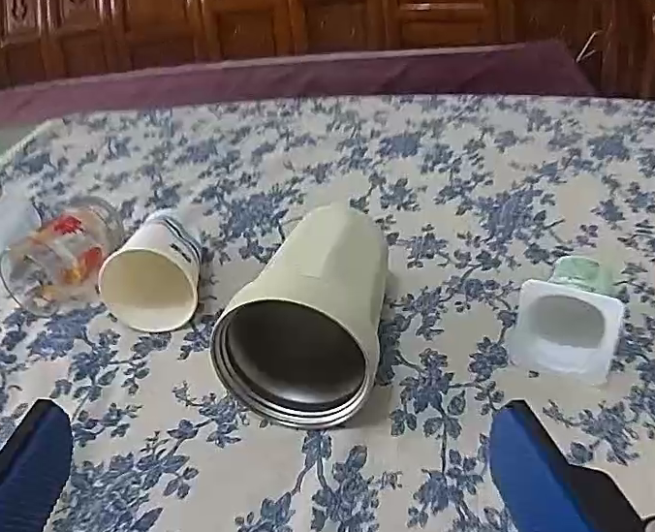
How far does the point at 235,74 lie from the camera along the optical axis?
1.278 meters

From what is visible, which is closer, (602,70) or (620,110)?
(620,110)

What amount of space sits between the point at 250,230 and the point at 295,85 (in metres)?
0.721

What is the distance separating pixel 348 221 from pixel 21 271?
12.46 inches

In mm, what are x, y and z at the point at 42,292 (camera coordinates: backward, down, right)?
(-480, 24, -249)

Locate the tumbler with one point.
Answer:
(307, 316)

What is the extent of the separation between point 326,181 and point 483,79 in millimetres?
633

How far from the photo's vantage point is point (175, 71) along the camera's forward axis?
1.396 m

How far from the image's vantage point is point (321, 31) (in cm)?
134.0

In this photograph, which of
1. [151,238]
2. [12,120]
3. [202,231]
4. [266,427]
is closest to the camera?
[266,427]

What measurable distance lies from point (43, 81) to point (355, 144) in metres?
1.310

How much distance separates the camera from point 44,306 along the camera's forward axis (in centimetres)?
46.3

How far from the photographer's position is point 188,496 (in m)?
0.308

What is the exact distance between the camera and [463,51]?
1.245 metres

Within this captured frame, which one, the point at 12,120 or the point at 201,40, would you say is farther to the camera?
the point at 201,40

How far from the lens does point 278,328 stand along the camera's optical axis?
13.63 inches

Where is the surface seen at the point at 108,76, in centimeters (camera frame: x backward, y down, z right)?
(-147.7, -51.4, -58.7)

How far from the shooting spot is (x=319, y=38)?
1.345 m
